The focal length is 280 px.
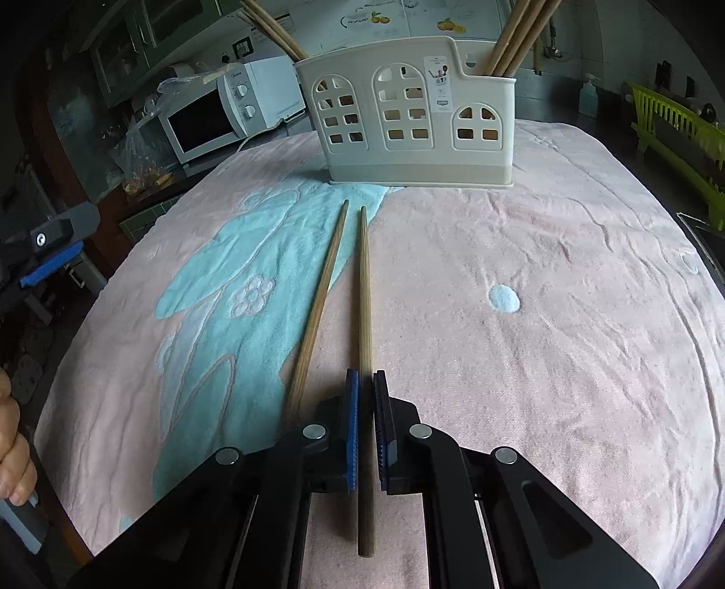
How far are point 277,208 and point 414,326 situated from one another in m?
0.20

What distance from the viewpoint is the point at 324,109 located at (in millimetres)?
213

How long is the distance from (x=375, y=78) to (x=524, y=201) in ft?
0.54

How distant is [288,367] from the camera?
150 millimetres

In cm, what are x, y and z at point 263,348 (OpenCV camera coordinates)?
(-6.0, 2.5, 16.2)

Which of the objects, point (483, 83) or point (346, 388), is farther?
point (483, 83)

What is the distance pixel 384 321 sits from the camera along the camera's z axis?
0.513 ft

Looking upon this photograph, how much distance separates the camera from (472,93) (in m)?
0.16

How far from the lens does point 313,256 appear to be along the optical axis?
20.6 centimetres

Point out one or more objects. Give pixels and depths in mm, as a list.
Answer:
- pink towel (543, 317): 133 mm

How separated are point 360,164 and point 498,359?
0.723 ft

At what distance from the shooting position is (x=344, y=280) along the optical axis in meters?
0.18

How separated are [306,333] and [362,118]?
0.638 feet

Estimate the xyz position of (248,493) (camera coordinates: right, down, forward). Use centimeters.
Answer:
(-3.2, 5.2, 6.1)

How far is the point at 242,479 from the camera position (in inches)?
2.43

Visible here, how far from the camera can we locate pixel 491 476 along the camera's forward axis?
61mm

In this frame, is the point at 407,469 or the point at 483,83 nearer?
the point at 407,469
